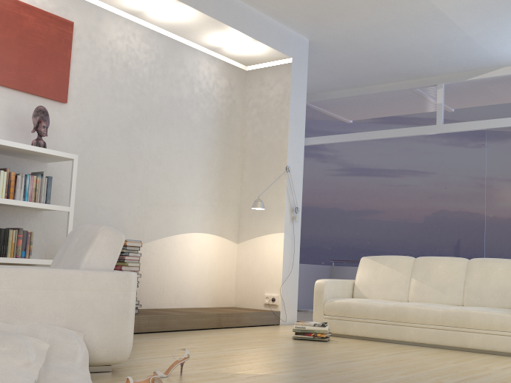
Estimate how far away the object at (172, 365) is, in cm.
375.8
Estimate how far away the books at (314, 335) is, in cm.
620.3
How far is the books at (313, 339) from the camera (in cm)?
620.5
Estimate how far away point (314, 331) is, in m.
6.200
